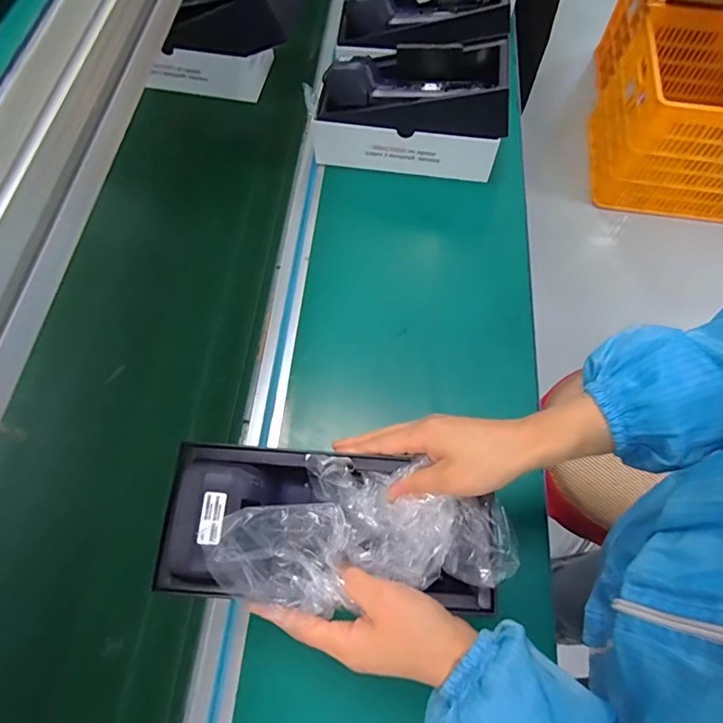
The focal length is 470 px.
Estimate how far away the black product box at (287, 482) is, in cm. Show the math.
Opposite edges: (154, 571), (496, 595)
Physical size ≈ 26.1 cm
Size in pixels = √((496 − 154)² + (595 − 571)²) = 343 px
Depth = focal length × physical size ÷ size in pixels = 470 × 26.1 ÷ 343 = 35.8 cm
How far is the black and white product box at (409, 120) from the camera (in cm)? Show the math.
Opposite edges: (311, 123), (508, 123)
Physical size ≈ 27.9 cm
Size in pixels = 508 − 311 = 197 px
Depth = focal length × physical size ÷ size in pixels = 470 × 27.9 ÷ 197 = 66.6 cm
